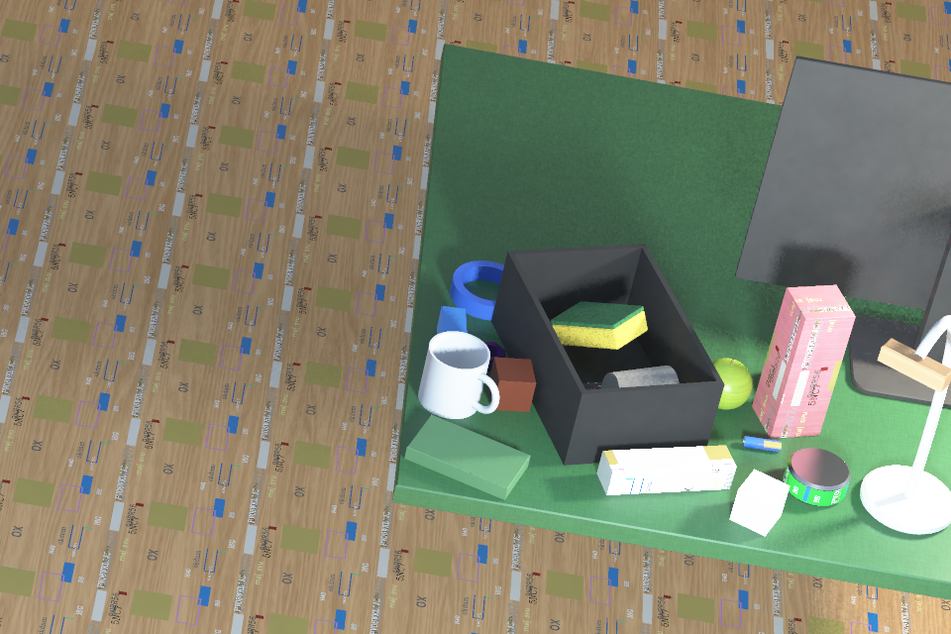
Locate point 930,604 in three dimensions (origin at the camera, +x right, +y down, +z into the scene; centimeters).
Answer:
(72.0, 45.5, 611.0)

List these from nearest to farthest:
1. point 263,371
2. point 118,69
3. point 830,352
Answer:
point 830,352 < point 263,371 < point 118,69

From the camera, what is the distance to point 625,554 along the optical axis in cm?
607.1

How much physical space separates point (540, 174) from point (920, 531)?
0.85 metres

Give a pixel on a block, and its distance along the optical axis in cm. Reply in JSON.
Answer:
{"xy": [759, 502], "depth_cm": 494.3}

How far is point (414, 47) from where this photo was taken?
7102mm

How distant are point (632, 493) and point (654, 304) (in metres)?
0.32

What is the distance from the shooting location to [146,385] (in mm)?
6184

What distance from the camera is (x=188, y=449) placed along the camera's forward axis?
607.9 centimetres

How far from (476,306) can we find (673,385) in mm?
356

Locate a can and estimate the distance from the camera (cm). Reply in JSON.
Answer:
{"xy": [816, 476], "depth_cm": 502.5}

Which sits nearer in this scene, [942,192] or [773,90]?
[942,192]

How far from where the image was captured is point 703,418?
16.507 feet

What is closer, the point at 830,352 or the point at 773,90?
the point at 830,352

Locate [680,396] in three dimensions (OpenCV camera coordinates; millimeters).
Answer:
(264, 103, 4992)

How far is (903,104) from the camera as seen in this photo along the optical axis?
5.05 m

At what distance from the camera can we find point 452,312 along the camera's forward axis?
5.15 metres

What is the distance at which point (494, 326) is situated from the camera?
5.21 m

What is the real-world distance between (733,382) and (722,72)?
2.18 meters
